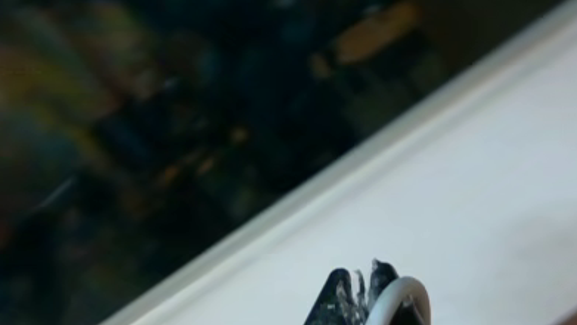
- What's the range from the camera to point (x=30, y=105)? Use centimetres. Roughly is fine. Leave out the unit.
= 130
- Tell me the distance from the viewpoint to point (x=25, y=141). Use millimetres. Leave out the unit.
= 1327
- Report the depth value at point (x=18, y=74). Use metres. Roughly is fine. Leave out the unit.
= 1.28
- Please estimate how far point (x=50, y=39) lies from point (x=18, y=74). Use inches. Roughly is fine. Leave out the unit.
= 5
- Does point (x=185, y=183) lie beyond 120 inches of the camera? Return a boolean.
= false
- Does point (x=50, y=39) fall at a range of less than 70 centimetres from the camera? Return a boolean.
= false
